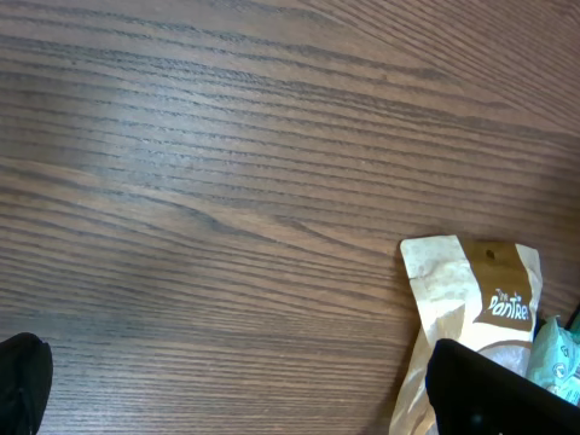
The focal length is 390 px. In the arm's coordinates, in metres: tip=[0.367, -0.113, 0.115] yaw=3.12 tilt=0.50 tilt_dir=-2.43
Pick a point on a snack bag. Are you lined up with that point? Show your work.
Snack bag: pixel (475, 278)
Where the gripper would land: (144, 252)
Gap right in the picture ≈ 0.211 m
Gap up in the picture ≈ -0.025 m
Picture right, in the arm's axes = (cos(yaw), sin(yaw)) = (cos(3.12), sin(3.12)) = (-1.000, 0.022)
Picture up, in the arm's axes = (-sin(yaw), cos(yaw)) = (-0.022, -1.000)
Move = gap right * picture right + gap up * picture up = 0.211 * (-1.000, 0.022) + (-0.025) * (-0.022, -1.000) = (-0.210, 0.030) m
Goal = tip + move = (0.367, -0.113) + (-0.210, 0.030) = (0.157, -0.083) m
Distance to move = sqrt((-0.210)^2 + 0.030^2) = 0.212 m
Lined up (within 0.02 m)? 0.212 >= 0.02, so no
